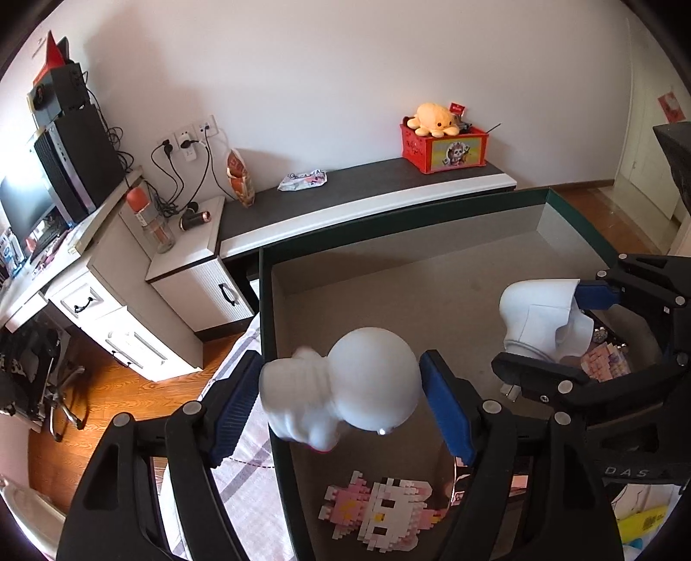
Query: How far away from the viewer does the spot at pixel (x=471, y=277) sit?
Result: 0.206 m
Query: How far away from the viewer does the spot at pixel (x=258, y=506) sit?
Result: 0.116 m
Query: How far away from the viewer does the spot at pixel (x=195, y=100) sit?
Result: 0.702 m
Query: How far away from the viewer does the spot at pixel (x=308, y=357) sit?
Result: 0.108 m
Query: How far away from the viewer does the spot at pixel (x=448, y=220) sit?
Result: 0.200 m
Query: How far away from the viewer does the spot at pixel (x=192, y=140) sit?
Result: 0.807 m
